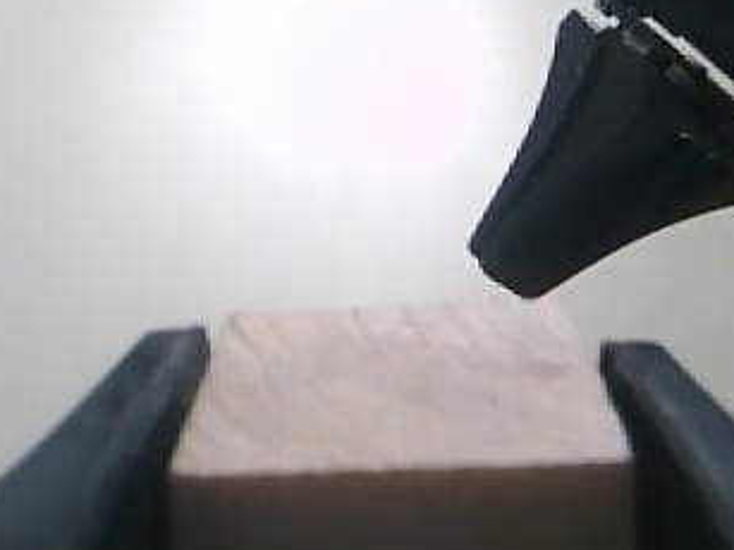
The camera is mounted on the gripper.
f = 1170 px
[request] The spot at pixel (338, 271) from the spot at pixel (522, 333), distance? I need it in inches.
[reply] 17.3 inches
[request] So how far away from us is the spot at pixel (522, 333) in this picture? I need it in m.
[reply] 0.117 metres
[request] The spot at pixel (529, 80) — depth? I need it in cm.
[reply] 67.7 centimetres
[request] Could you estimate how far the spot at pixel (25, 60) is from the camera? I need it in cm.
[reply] 63.5 centimetres
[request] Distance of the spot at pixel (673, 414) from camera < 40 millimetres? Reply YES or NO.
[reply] NO
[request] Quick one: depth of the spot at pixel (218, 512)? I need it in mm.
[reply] 95 millimetres
